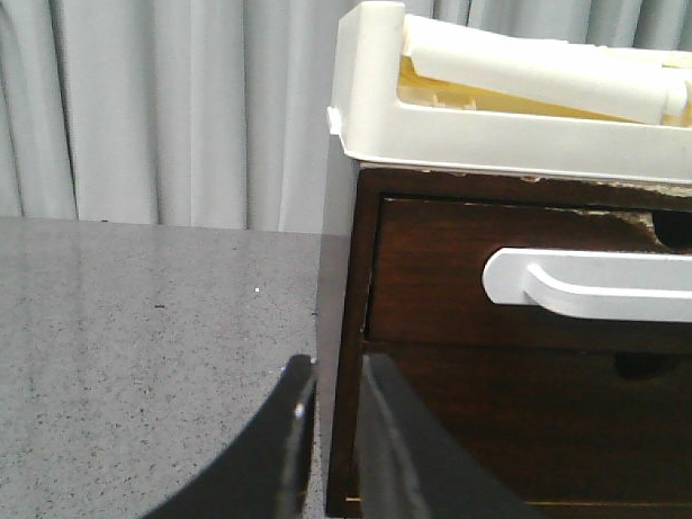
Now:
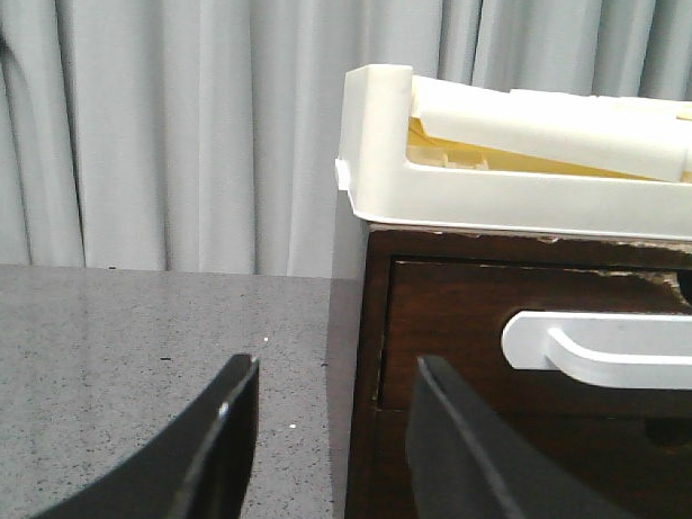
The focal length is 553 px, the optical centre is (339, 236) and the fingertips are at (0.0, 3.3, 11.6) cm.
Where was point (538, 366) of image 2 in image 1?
[517, 301]
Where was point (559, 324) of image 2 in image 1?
[538, 261]
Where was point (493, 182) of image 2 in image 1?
[481, 123]
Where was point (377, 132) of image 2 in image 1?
[369, 70]
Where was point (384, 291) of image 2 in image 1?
[372, 228]
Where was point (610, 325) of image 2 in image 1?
[585, 262]
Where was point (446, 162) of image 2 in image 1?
[435, 103]
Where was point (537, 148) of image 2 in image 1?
[525, 88]
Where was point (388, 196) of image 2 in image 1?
[378, 135]
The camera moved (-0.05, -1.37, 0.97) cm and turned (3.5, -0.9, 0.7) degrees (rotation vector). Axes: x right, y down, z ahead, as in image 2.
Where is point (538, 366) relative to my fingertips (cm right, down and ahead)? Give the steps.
In image 1: (517, 301)
Lens distortion: small
Corrected for the turn = (517, 301) rotated by (-3.5, 0.9, -0.7) degrees = (529, 334)
Parallax in y = 334 - 366 = -32 px
Pixels from centre = 334 - 236 = 98 px
Depth = (focal length * move down - pixels from centre * move ahead) / parallax = (553 * (-1.37) - 98 * 0.97) / (-32) = (-757.61 - 95.06) / (-32) = -852.67 / (-32) = 26.6 cm
Right of the camera = (x - centre x) * depth / focal length = (538 - 339) * 26.6 / 553 = 9.6 cm
Down from the camera = (y - centre y) * depth / focal length = (366 - 236) * 26.6 / 553 = 6.3 cm
Offset = (right, down, depth) - fingertips = (9.6, 6.3, 26.6) - (0.0, 3.3, 11.6) = (9.6, 3.0, 15.0) cm
Is that point where the fingertips would close? no
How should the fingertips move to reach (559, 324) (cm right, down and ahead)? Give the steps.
In image 1: (538, 261)
Lens distortion: small
Corrected for the turn = (538, 261) rotated by (-3.5, 0.9, -0.7) degrees = (549, 293)
Parallax in y = 293 - 324 = -31 px
Pixels from centre = 293 - 236 = 57 px
Depth = (focal length * move down - pixels from centre * move ahead) / parallax = (553 * (-1.37) - 57 * 0.97) / (-31) = (-757.61 - 55.29) / (-31) = -812.9 / (-31) = 26.2 cm
Right of the camera = (x - centre x) * depth / focal length = (559 - 339) * 26.2 / 553 = 10.4 cm
Down from the camera = (y - centre y) * depth / focal length = (324 - 236) * 26.2 / 553 = 4.2 cm
Offset = (right, down, depth) - fingertips = (10.4, 4.2, 26.2) - (0.0, 3.3, 11.6) = (10.4, 0.9, 14.6) cm
Is that point where the fingertips would close? no
